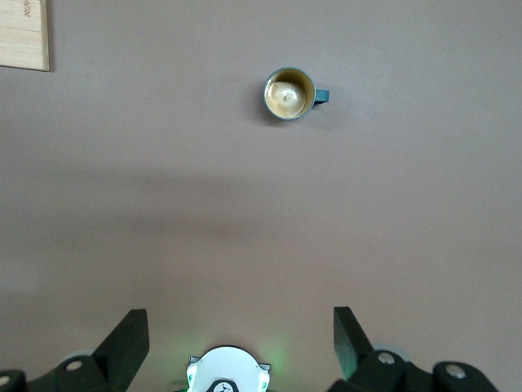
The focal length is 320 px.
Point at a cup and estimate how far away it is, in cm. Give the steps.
Pixel: (290, 94)
Edges: (267, 106), (311, 80)
Span in pixels = √((311 − 267)² + (106 − 80)²) = 51 px
Real span ≈ 9.1 cm
Distance from the camera = focal length × real span / span in pixels = 320 × 9.1 / 51 = 57.1 cm
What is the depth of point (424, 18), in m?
0.557
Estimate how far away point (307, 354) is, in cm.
71.4
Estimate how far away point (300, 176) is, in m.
0.625
